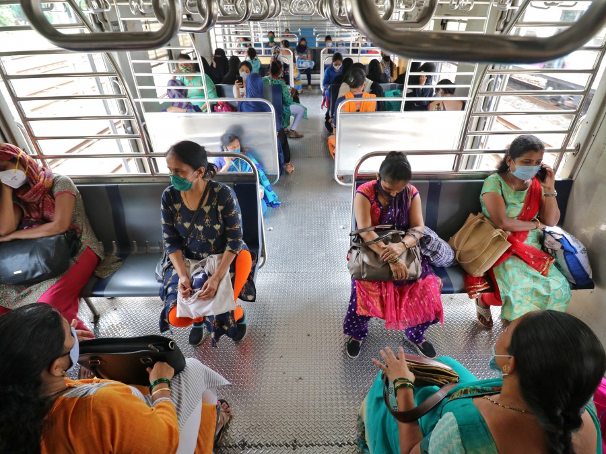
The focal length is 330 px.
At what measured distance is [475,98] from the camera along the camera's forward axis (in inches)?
107

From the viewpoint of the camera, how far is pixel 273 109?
14.0 feet

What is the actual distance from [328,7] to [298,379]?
8.06 ft

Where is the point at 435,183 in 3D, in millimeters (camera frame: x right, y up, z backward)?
(1130, 369, -2812)

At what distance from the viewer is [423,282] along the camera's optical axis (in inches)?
94.3

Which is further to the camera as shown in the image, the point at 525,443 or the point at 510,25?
the point at 510,25

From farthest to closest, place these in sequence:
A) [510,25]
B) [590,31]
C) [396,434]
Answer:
[510,25] → [396,434] → [590,31]

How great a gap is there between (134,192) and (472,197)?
9.52 ft

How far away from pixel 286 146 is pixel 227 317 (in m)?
3.77

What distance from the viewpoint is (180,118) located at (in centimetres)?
459

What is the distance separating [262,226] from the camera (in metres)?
2.91

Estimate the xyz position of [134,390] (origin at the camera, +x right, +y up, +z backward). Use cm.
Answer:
(-71, -68, -137)

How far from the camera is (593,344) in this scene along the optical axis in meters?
0.96

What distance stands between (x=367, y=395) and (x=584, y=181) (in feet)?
8.60

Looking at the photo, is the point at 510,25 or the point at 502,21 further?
the point at 502,21

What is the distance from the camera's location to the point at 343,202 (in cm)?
466

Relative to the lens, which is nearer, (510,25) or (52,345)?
(52,345)

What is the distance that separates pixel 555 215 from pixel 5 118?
4469 millimetres

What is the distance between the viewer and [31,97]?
2.54m

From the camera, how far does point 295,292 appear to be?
3183 millimetres

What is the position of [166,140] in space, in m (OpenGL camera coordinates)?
(-2.00, 1.26, -4.79)

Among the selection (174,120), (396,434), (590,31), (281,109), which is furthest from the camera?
(281,109)

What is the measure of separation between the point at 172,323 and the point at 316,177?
11.8 feet
